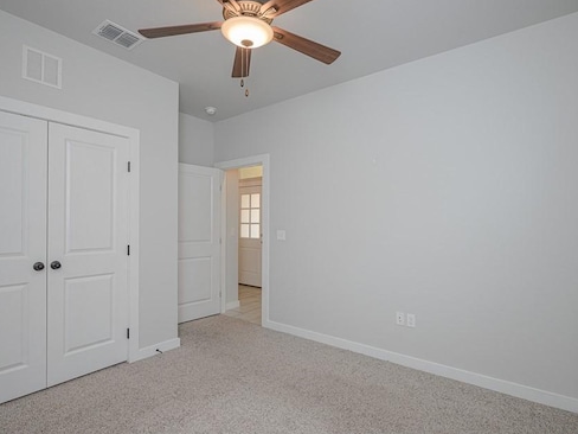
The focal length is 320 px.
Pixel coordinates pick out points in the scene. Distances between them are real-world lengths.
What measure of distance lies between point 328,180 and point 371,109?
0.81 meters

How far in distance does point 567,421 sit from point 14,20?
4615mm

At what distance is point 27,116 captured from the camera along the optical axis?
2.31 meters

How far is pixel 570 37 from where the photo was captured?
2287 millimetres

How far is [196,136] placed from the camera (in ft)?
14.3

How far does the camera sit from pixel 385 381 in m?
2.60

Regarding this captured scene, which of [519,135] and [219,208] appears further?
[219,208]

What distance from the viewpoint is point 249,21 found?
5.70ft

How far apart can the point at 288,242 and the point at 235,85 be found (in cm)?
182

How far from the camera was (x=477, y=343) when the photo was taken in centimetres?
257

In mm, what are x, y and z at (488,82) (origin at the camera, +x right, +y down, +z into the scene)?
(1543, -1041, 2590)

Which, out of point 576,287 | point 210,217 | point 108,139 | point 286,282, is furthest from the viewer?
point 210,217

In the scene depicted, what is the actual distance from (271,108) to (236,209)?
1673 millimetres

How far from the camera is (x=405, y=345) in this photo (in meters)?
2.92

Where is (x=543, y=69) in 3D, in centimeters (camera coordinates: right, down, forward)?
(179, -104, 238)

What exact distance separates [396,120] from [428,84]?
0.37 meters

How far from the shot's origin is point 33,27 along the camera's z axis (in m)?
2.33

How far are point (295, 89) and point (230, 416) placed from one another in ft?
10.1

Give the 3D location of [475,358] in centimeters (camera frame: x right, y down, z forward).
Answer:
(147, 112, 257)

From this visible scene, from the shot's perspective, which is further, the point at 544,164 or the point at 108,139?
the point at 108,139

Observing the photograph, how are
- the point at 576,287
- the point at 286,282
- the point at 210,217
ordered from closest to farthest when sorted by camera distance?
the point at 576,287, the point at 286,282, the point at 210,217

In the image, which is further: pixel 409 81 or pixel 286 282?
pixel 286 282

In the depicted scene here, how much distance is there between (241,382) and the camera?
251 centimetres
